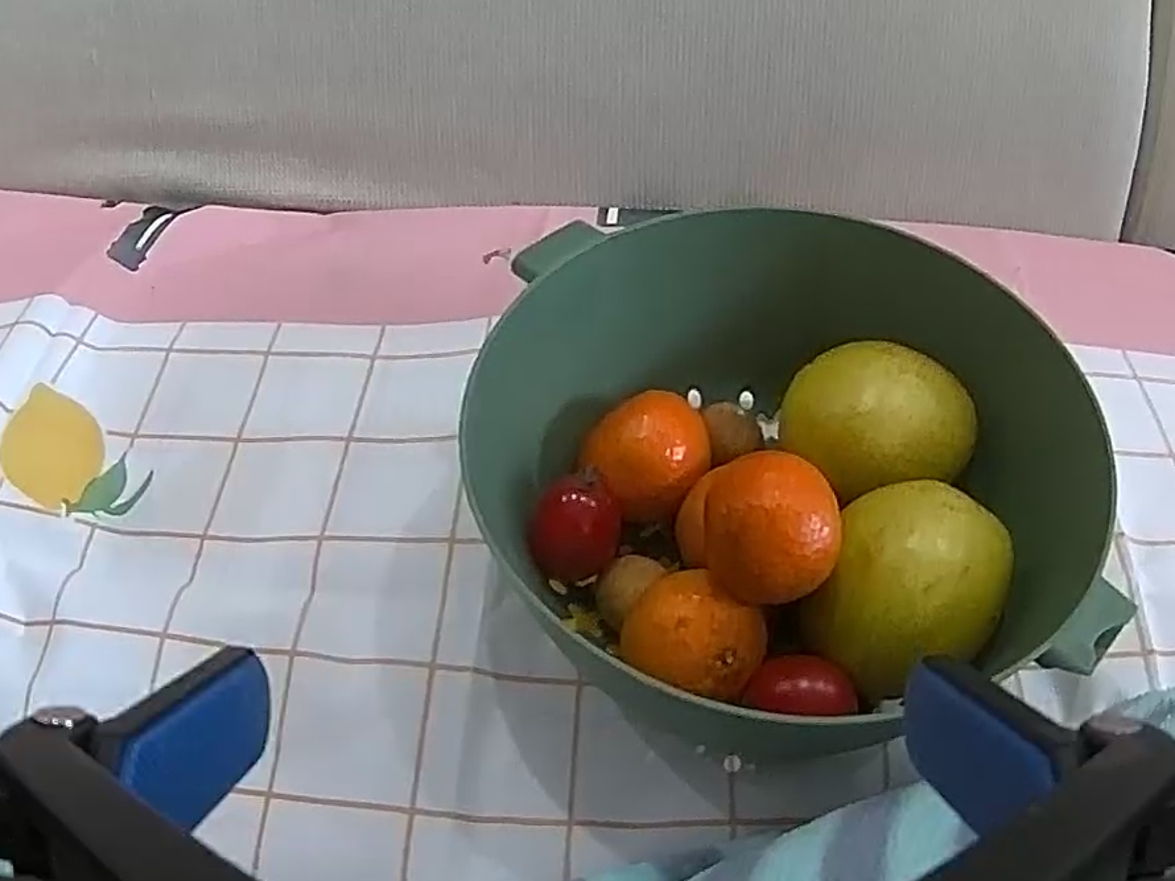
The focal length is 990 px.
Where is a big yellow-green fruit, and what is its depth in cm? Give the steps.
Position in the image: (872, 415)
Endpoints: (780, 439), (969, 395)
Span in pixels = √((969 − 780)² + (439 − 395)²) = 194 px
Physical span ≈ 6.7 cm
Distance = focal length × physical span / span in pixels = 990 × 6.7 / 194 = 34.2 cm
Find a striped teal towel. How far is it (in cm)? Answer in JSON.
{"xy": [842, 863], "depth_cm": 20.9}
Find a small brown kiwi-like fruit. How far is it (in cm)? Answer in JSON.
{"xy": [630, 576], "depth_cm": 31.1}
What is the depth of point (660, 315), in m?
0.358
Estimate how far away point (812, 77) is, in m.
0.478
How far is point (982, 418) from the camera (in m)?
0.321
